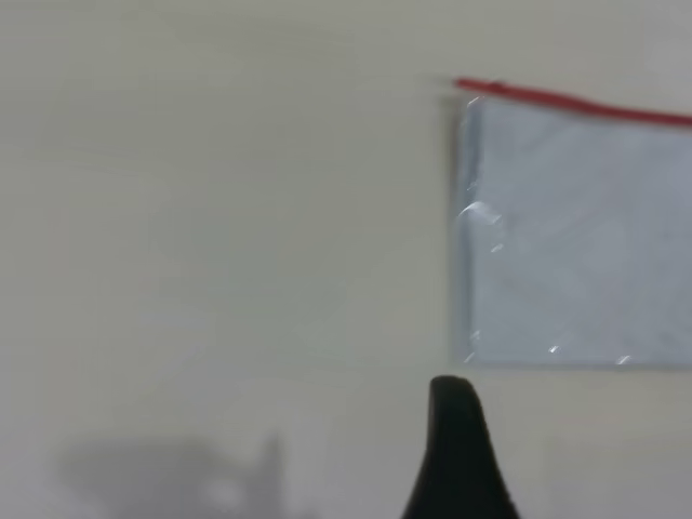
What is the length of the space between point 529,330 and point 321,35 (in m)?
0.303

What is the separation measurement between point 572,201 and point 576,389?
15.8 centimetres

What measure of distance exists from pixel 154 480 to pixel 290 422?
9.8 centimetres

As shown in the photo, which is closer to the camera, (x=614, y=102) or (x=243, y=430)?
(x=243, y=430)

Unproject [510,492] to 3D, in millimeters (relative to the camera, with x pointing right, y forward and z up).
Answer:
(117, 496, -168)

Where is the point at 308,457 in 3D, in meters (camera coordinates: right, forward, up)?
(-0.032, 0.470, -0.135)

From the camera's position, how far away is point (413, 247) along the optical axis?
0.534 metres

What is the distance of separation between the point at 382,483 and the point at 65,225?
29.4 cm

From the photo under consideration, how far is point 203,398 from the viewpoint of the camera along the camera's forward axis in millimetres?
467

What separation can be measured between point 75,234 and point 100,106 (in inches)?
4.10

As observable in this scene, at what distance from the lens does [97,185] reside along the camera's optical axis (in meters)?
0.493

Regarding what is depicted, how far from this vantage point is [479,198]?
552 millimetres

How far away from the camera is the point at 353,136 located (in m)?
0.549

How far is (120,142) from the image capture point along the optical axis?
0.506 meters

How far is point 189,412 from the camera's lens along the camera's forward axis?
462mm

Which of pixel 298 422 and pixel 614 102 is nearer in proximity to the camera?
pixel 298 422

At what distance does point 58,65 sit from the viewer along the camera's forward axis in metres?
0.513

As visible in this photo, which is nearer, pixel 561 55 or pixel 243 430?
pixel 243 430

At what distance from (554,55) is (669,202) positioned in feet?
0.553

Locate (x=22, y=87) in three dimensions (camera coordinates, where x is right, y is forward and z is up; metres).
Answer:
(-0.248, 0.502, 0.136)

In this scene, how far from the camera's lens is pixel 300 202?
52.4cm
